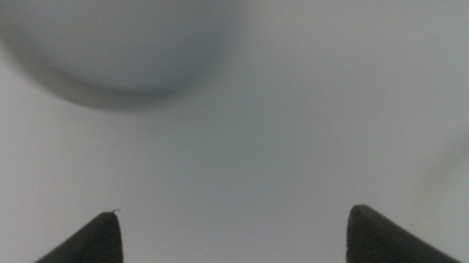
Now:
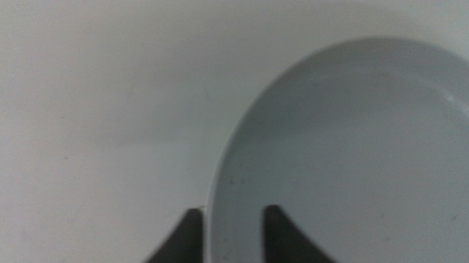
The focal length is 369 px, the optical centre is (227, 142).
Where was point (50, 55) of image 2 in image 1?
[339, 124]
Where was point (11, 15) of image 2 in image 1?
[323, 98]
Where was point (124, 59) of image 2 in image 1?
[379, 132]
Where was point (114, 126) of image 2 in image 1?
[368, 170]
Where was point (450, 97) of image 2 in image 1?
out of view
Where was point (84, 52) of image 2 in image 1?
[357, 125]
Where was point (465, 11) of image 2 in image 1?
out of view
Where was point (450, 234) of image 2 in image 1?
out of view
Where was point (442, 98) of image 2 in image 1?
out of view
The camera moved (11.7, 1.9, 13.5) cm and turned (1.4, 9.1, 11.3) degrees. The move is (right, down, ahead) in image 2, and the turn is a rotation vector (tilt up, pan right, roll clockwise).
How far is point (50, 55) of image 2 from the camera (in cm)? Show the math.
Match in image 1: (339, 124)
Lens distortion: small
With the camera's turn undone = (339, 124) rotated by (-1.4, -9.1, -11.3) degrees = (273, 118)
Disparity in x = 273 − 50 = 223 px
Pixels from centre = 273 − 227 = 46 px
Depth = (focal length × move right − pixels from centre × move ahead) ÷ disparity = (369 × 11.7 − 46 × 13.5) ÷ 223 = (4317.3 − 621) ÷ 223 = 3696.3 ÷ 223 = 16.6 cm
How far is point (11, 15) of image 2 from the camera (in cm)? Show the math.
Match in image 1: (323, 98)
Lens distortion: small
With the camera's turn undone = (323, 98) rotated by (-1.4, -9.1, -11.3) degrees = (253, 96)
Disparity in x = 253 − 11 = 242 px
Pixels from centre = 253 − 227 = 26 px
Depth = (focal length × move right − pixels from centre × move ahead) ÷ disparity = (369 × 11.7 − 26 × 13.5) ÷ 242 = (4317.3 − 351) ÷ 242 = 3966.3 ÷ 242 = 16.4 cm
